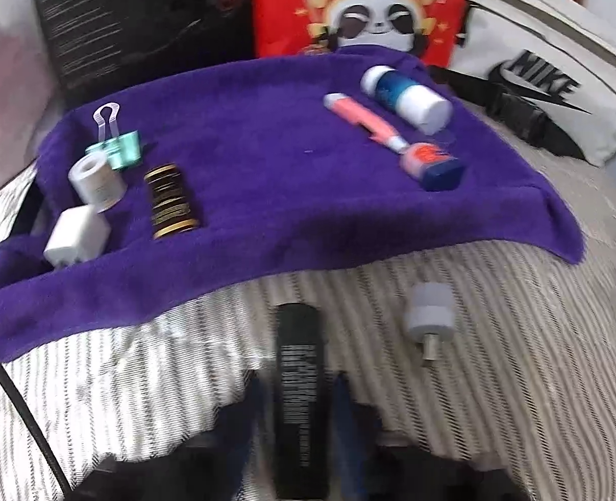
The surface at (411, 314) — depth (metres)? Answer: 0.128 metres.
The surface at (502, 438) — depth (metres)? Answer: 0.104 metres.
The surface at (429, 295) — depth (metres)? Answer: 0.129 metres.
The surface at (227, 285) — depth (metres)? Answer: 0.142 metres.
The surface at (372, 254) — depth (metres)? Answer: 0.152 metres.
